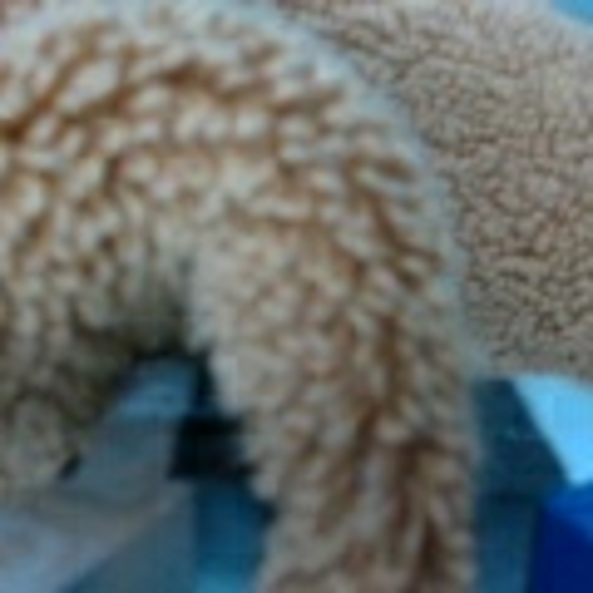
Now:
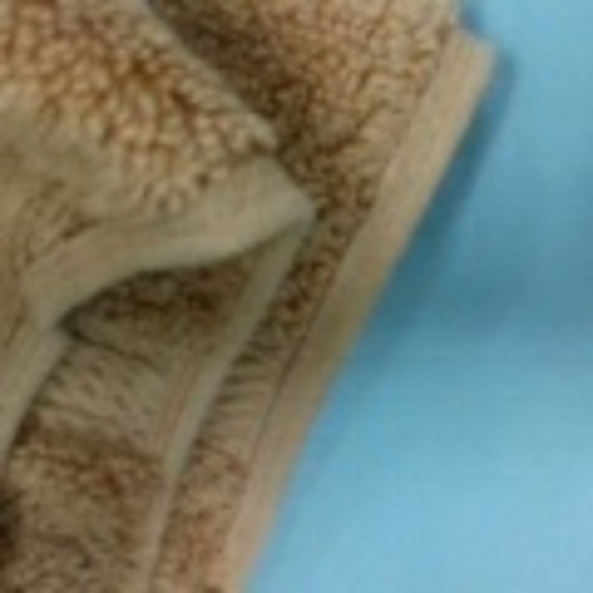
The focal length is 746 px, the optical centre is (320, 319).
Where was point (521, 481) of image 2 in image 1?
out of view
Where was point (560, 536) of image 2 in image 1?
out of view
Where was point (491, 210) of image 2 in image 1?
out of view
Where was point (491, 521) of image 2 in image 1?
out of view
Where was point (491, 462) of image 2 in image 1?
out of view
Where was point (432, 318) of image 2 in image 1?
out of view
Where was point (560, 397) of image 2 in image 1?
out of view
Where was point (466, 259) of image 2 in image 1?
out of view
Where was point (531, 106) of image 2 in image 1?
out of view
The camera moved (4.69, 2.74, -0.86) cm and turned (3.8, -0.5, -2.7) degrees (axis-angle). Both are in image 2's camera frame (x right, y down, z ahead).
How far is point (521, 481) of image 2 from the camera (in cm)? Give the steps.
In image 1: out of view, so can't triangulate
Depth ≈ 15.5 cm
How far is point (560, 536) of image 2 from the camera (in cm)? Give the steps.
In image 1: out of view, so can't triangulate
Depth ≈ 16.0 cm
